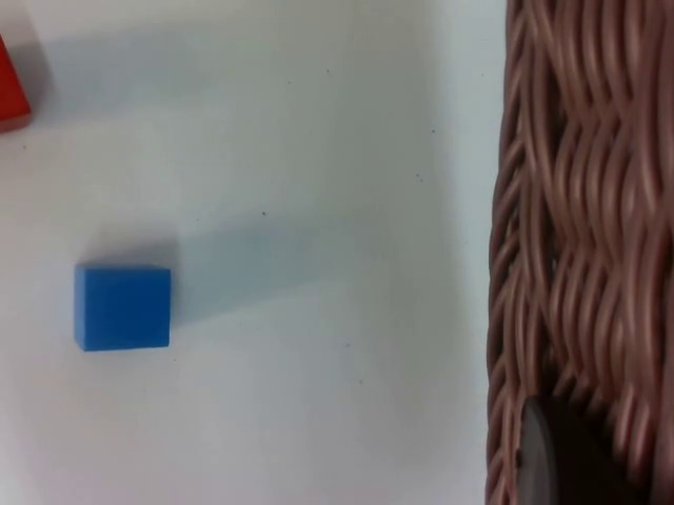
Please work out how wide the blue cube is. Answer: 33 mm
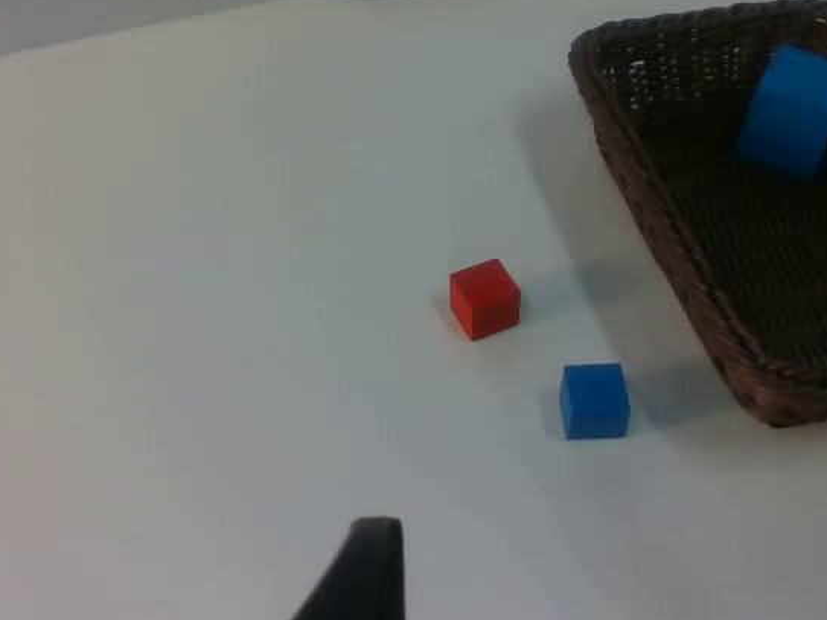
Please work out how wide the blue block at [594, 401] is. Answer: 34 mm
